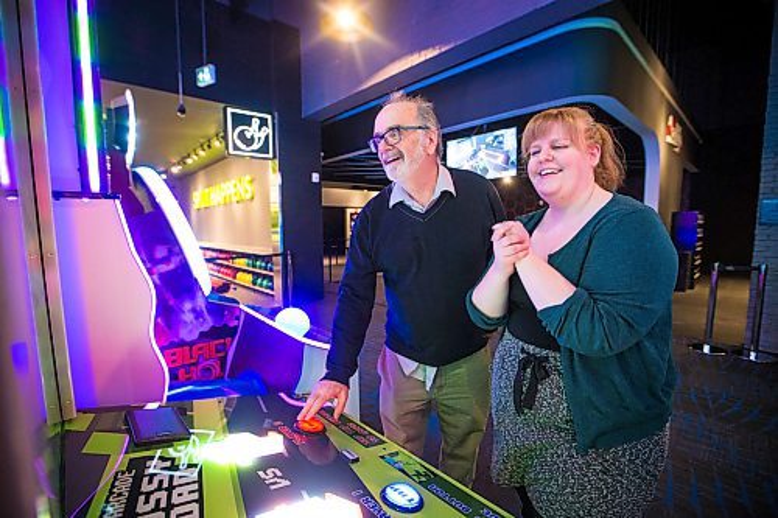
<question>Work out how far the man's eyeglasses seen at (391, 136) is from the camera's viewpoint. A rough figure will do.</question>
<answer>approx. 53 inches</answer>
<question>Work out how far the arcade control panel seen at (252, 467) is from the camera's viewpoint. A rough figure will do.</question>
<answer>approx. 36 inches</answer>
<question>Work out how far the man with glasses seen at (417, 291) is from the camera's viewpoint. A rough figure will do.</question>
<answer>approx. 55 inches</answer>
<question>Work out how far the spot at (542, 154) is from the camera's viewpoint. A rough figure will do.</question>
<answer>approx. 39 inches</answer>
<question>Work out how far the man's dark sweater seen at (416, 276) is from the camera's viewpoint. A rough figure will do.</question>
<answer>approx. 55 inches</answer>
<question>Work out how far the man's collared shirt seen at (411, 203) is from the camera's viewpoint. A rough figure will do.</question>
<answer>approx. 56 inches</answer>
